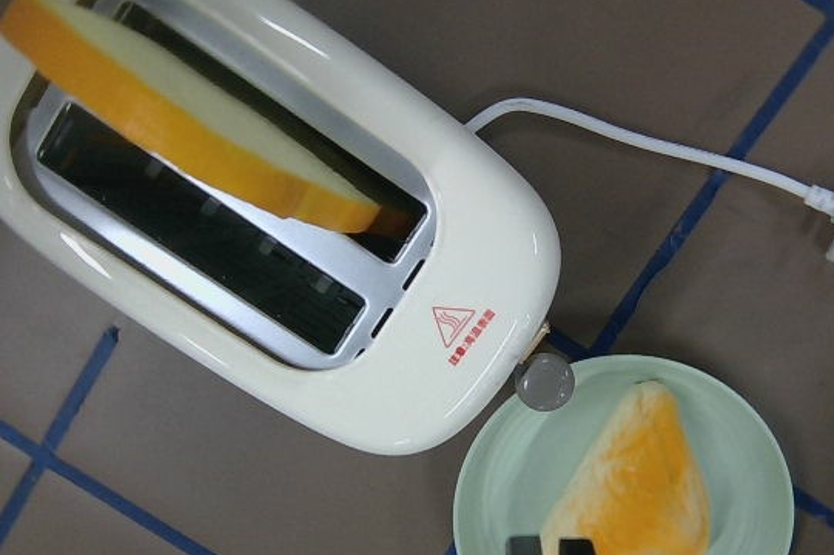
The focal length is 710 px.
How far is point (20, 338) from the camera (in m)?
0.426
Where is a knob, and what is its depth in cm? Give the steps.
Location: (543, 384)
Opposite edges: (515, 382), (574, 382)
Size in the image = 574 − 515 = 59 px
Actual size ≈ 2.4 cm
Distance from the camera = focal length × actual size ÷ size in the image = 710 × 2.4 ÷ 59 = 28.9 cm
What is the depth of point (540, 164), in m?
0.405
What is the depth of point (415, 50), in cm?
39.7
